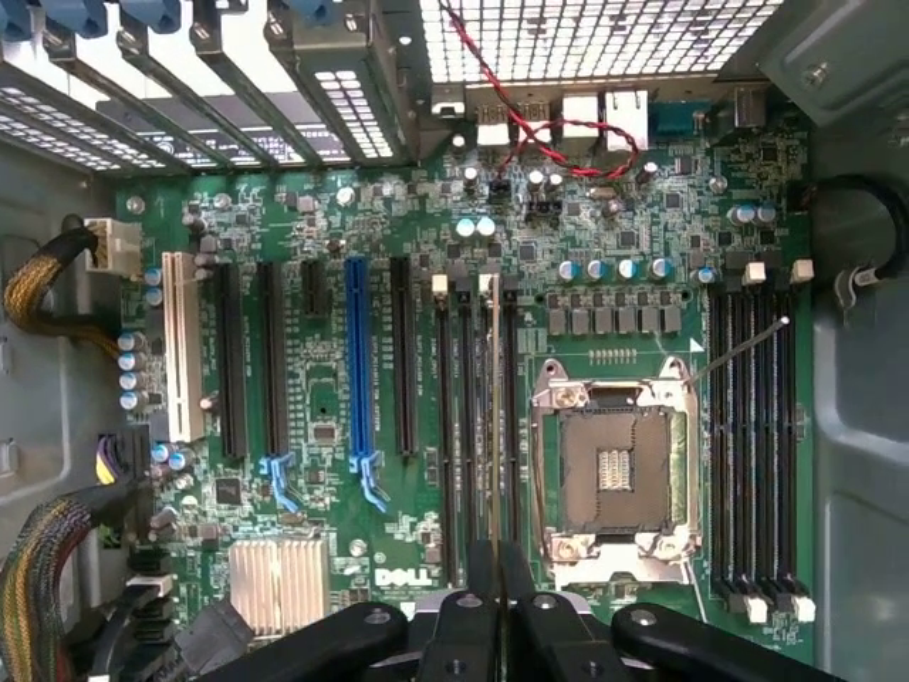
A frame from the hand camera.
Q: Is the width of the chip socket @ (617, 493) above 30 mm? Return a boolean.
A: true
